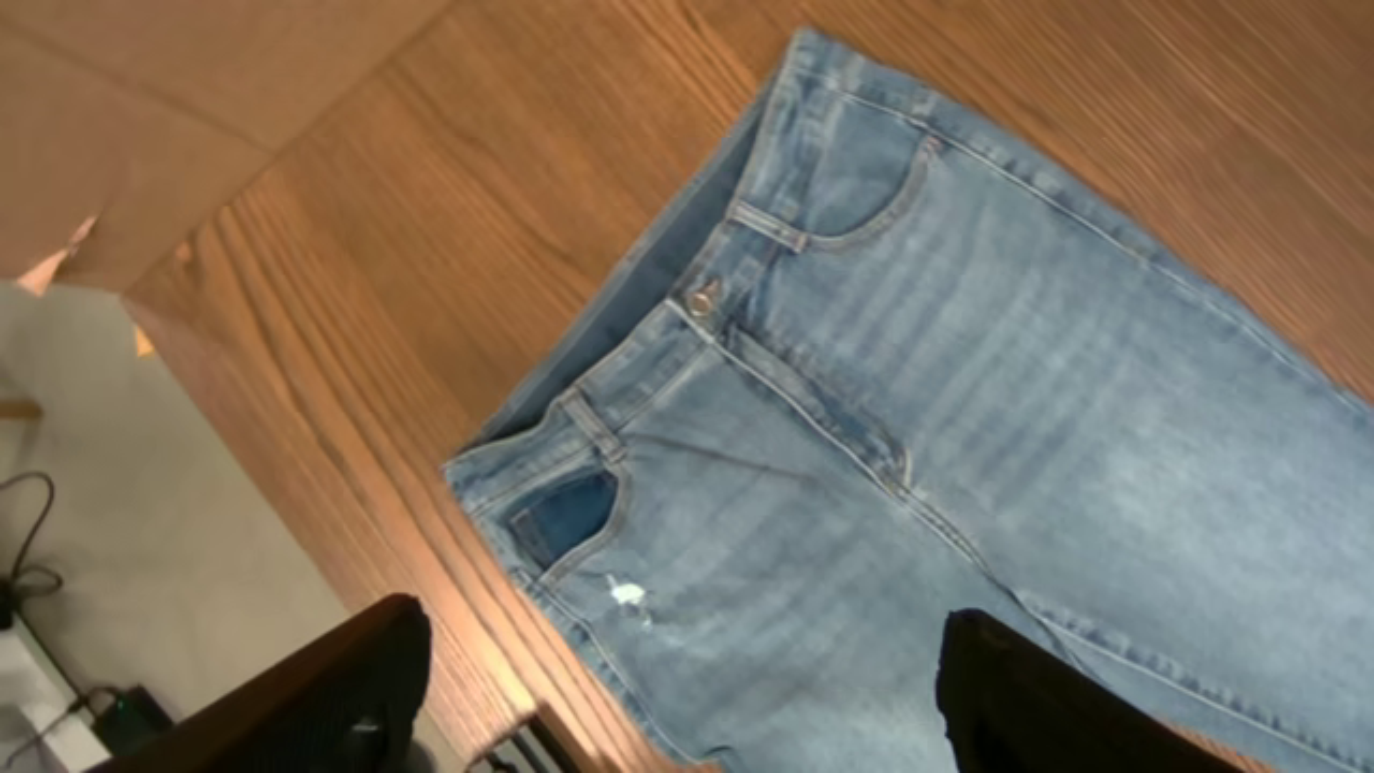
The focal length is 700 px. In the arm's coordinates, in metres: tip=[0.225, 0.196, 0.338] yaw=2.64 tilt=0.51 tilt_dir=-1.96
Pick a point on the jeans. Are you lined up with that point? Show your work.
Jeans: at (898, 406)
Where the gripper would land: (721, 470)
Gap right in the picture ≈ 0.109 m
Gap up in the picture ≈ 0.042 m
Picture right, in the arm's axes = (cos(yaw), sin(yaw)) = (cos(2.64), sin(2.64)) = (-0.877, 0.481)
Picture up, in the arm's axes = (-sin(yaw), cos(yaw)) = (-0.481, -0.877)
Move = gap right · picture right + gap up · picture up = 0.109 · (-0.877, 0.481) + 0.042 · (-0.481, -0.877) = (-0.116, 0.016) m
Goal = tip + move = (0.225, 0.196) + (-0.116, 0.016) = (0.109, 0.212) m
Length of the move = √((-0.116)² + 0.016²) = 0.117 m
Lined up (within 0.02 m)? 0.117 ≥ 0.02, so no
